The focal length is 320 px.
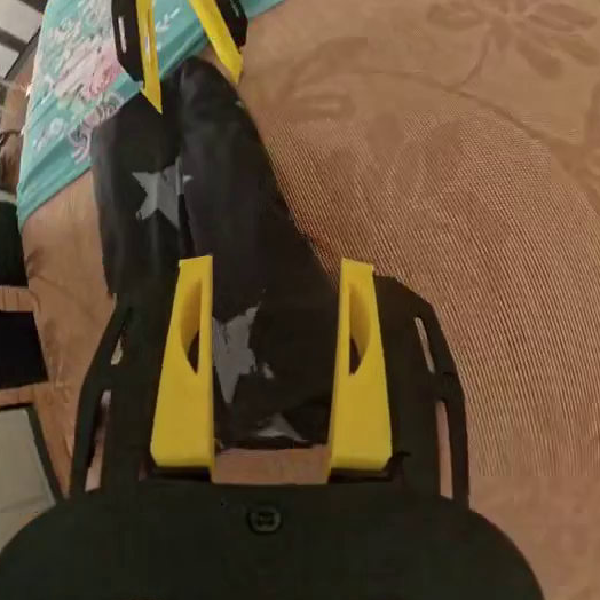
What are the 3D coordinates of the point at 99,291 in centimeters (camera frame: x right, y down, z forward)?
(-22.0, -0.6, 31.1)

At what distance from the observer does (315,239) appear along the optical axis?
24.0 cm

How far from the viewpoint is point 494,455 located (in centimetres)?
18.9

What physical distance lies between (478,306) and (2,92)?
3911mm

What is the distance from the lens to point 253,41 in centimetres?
27.2

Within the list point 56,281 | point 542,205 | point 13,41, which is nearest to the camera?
point 542,205

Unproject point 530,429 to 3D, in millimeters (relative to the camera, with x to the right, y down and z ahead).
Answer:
(158, 91, 181)

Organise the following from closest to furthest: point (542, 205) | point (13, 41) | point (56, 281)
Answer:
point (542, 205) → point (56, 281) → point (13, 41)

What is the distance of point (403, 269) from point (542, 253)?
100mm

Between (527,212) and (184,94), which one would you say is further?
(184,94)

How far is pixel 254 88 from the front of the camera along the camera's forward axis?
0.881 ft

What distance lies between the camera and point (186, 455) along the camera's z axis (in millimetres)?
62

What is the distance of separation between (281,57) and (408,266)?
23.5cm

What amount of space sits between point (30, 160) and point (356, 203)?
1.767 ft

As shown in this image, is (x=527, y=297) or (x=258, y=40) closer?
(x=527, y=297)

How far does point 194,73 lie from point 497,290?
1.053 ft

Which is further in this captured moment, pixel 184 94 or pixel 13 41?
pixel 13 41

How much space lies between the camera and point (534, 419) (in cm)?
18.2

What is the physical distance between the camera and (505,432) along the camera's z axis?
7.41 inches

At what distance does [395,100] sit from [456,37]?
9.2 cm

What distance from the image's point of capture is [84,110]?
14.03 inches

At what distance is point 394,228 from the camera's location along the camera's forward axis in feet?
0.728

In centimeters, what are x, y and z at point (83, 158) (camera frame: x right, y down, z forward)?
(-28.3, -18.2, 33.4)
